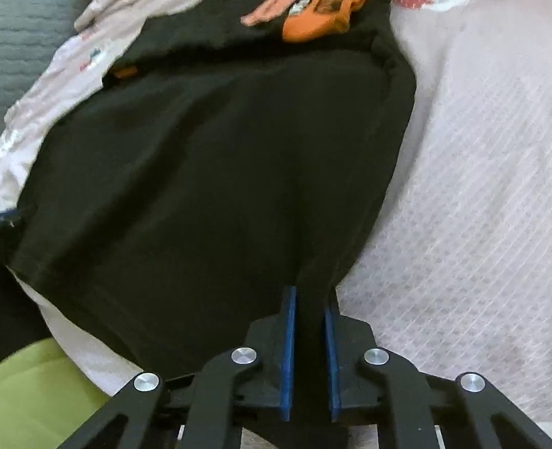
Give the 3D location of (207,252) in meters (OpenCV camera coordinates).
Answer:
(-0.034, 0.014, 0.152)

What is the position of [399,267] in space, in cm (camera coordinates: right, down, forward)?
(5.1, 1.8, 12.3)

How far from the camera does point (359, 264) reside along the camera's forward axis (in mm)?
130

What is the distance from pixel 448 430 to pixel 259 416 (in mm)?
48

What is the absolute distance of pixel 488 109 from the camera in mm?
141

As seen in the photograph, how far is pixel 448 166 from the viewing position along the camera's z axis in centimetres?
13.5

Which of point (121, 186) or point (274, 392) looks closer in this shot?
point (274, 392)

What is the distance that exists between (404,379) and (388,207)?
0.289 feet

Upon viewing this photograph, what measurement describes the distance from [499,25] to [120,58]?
1.362 ft

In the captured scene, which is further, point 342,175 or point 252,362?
point 342,175

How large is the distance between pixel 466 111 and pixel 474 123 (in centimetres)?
1.0

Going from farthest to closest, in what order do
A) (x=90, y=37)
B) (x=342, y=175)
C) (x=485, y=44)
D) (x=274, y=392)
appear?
1. (x=90, y=37)
2. (x=485, y=44)
3. (x=342, y=175)
4. (x=274, y=392)

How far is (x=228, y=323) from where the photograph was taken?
0.136 metres

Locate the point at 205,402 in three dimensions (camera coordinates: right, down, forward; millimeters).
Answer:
(-17, 40, 62)

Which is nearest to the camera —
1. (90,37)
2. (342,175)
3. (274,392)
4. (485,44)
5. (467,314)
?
(274,392)

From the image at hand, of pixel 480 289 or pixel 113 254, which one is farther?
pixel 113 254

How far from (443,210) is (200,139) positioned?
0.137 metres

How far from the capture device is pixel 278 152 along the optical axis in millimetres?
158

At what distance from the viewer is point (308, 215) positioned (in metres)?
0.140

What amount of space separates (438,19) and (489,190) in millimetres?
194

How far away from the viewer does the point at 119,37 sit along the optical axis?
1.568 ft

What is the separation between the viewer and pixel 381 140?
0.143 meters

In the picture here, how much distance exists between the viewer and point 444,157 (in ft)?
0.452
